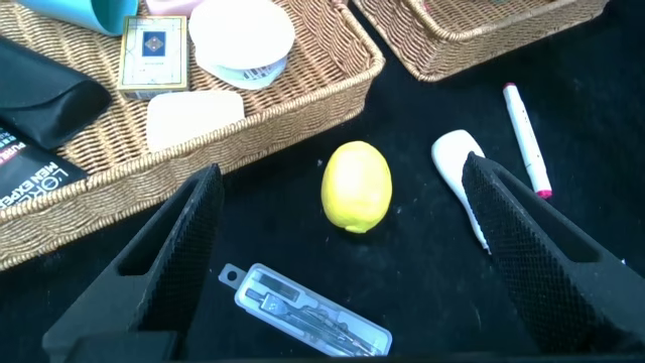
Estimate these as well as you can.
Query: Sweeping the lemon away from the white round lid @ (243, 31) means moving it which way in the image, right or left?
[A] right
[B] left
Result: A
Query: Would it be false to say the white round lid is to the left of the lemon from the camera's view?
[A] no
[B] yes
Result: A
